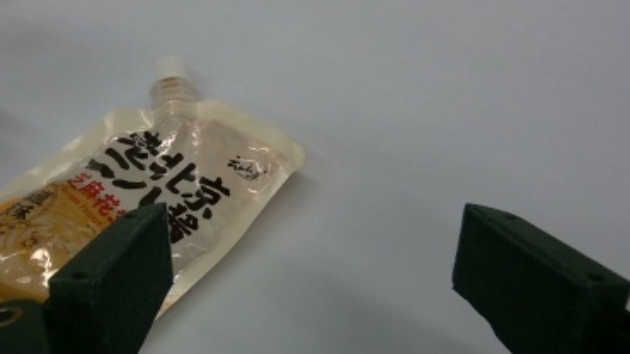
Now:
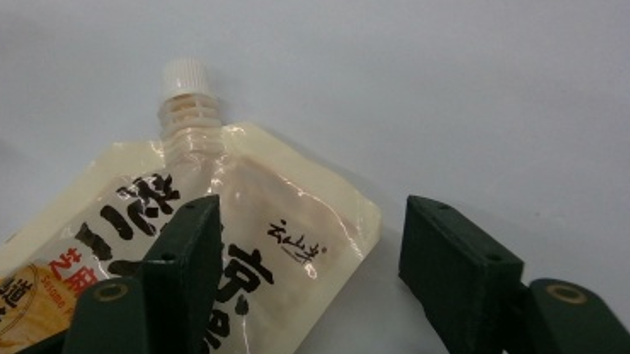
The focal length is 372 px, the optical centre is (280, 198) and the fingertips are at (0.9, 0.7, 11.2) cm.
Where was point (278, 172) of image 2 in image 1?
[236, 128]
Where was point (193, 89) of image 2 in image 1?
[177, 75]
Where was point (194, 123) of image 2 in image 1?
[177, 97]
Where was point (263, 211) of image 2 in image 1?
[224, 152]
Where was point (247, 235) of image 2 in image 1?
[213, 168]
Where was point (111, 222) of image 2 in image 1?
[114, 157]
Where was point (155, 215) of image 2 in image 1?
[146, 157]
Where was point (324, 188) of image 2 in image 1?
[268, 136]
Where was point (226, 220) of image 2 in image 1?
[197, 160]
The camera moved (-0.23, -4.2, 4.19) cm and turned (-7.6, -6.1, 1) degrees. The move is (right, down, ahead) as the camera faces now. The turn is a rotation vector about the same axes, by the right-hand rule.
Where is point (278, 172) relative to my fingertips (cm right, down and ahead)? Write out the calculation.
Match in image 1: (236, 128)
Lens distortion: small
Without the rotation = (236, 128) rotated by (7.6, 6.1, -1) degrees = (273, 76)
Disparity in y = 76 - 172 = -96 px
Pixels from centre = 76 - 198 = -122 px
Depth = (focal length × move down - pixels from centre × move ahead) / disparity = (372 × (-4.2) - (-122) × 4.19) / (-96) = (-1562.4 - (-511.18)) / (-96) = -1051.22 / (-96) = 11.0 cm
Right of the camera = (x - centre x) × depth / focal length = (278 - 280) × 11.0 / 372 = -0.1 cm
Down from the camera = (y - centre y) × depth / focal length = (172 - 198) × 11.0 / 372 = -0.8 cm
Offset = (right, down, depth) - fingertips = (-0.1, -0.8, 11.0) - (0.9, 0.7, 11.2) = (-1.0, -1.5, -0.2) cm
Between the fingers? maybe
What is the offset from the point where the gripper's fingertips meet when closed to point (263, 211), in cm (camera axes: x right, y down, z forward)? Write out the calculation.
Match in image 1: (224, 152)
Lens distortion: small
Without the rotation = (224, 152) rotated by (7.6, 6.1, -1) degrees = (262, 102)
Disparity in y = 102 - 211 = -109 px
Pixels from centre = 102 - 198 = -96 px
Depth = (focal length × move down - pixels from centre × move ahead) / disparity = (372 × (-4.2) - (-96) × 4.19) / (-109) = (-1562.4 - (-402.24)) / (-109) = -1160.16 / (-109) = 10.6 cm
Right of the camera = (x - centre x) × depth / focal length = (263 - 280) × 10.6 / 372 = -0.5 cm
Down from the camera = (y - centre y) × depth / focal length = (211 - 198) × 10.6 / 372 = 0.4 cm
Offset = (right, down, depth) - fingertips = (-0.5, 0.4, 10.6) - (0.9, 0.7, 11.2) = (-1.4, -0.3, -0.6) cm
Between the fingers? yes
